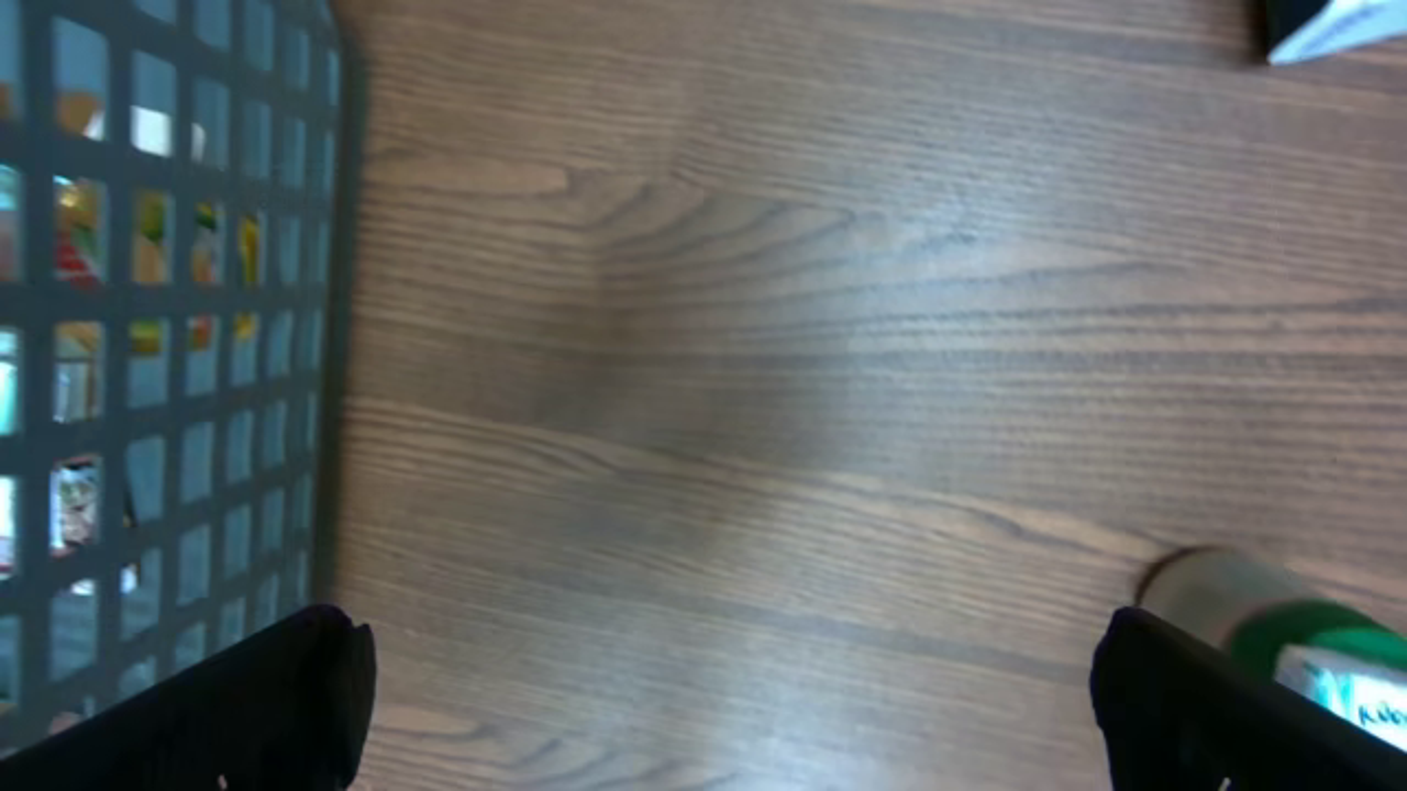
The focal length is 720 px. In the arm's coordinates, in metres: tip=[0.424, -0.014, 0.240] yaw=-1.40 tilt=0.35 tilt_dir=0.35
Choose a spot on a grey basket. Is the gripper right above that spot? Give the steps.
Grey basket: pixel (172, 102)
Spot straight below the gripper: (736, 409)
Gap right in the image ≈ -0.162 m
Gap up in the image ≈ 0.104 m
Image right, in the arm's axes = (cos(yaw), sin(yaw)) = (cos(-1.40), sin(-1.40)) = (0.170, -0.985)
Image up, in the arm's axes = (-sin(yaw), cos(yaw)) = (0.985, 0.170)
Move = gap right * image right + gap up * image up = -0.162 * (0.170, -0.985) + 0.104 * (0.985, 0.170) = (0.075, 0.177) m
Goal = tip + move = (0.424, -0.014) + (0.075, 0.177) = (0.499, 0.163) m
Length of the move = sqrt(0.075^2 + 0.177^2) = 0.192 m
Lined up (within 0.02 m)? 0.192 >= 0.02, so no
